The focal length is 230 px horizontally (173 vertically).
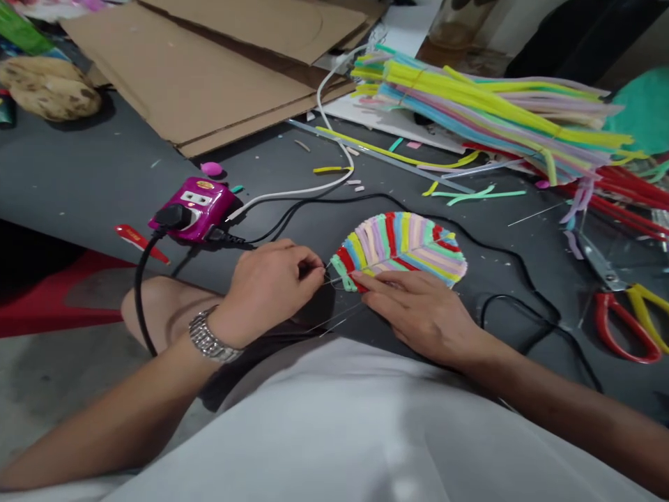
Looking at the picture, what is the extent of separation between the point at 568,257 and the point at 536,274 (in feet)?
0.197

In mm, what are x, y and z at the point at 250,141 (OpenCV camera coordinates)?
(-122, -210, 324)

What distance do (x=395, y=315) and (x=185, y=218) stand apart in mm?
266

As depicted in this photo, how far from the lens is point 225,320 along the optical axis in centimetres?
18.7

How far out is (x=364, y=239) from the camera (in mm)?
288

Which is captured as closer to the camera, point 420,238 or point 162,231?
point 162,231

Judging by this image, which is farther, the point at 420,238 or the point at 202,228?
the point at 420,238

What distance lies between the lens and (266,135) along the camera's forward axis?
1.073 feet

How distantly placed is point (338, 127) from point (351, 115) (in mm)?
30

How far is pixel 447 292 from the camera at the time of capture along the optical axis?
22.7 centimetres

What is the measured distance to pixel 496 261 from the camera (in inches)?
11.70

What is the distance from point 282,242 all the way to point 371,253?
0.111 m

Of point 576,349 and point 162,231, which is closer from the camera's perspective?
point 162,231

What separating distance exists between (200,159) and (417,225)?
0.322m

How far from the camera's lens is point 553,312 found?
0.281 m

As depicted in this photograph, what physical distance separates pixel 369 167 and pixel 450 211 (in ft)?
0.452

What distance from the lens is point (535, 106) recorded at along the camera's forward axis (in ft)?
0.969

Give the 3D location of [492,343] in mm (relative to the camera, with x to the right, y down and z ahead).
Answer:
(149, 116, 219)

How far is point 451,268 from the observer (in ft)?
0.918

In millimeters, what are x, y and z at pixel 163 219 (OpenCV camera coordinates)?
(-187, -46, 244)

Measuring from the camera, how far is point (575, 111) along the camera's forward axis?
11.25 inches
